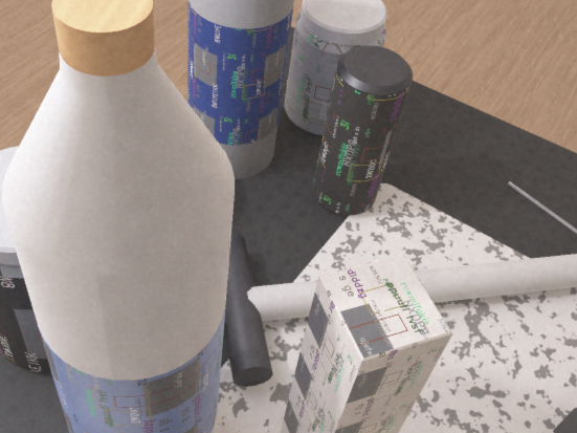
Prompt: What's the range from the camera to the hammer at (437,282)? Give it in mm. Leave out the unit.
Response: 517

Prompt: Depth check: which is nearer the camera, the box at (356,380) or the jar at (323,43)?
Response: box

Prompt: Determine whether pixel (127,386) or the can at (360,128) is closer to the camera.
Response: pixel (127,386)

Prompt: farther from camera: pixel (322,146) or pixel (182,354)?
Response: pixel (322,146)

Prompt: Say the depth of pixel (527,91). Give it in mm. Leave out the unit.
Response: 2176

Prompt: Give the depth of pixel (192,95) relative to the camera. Give it in mm. Leave out the unit.
Response: 549

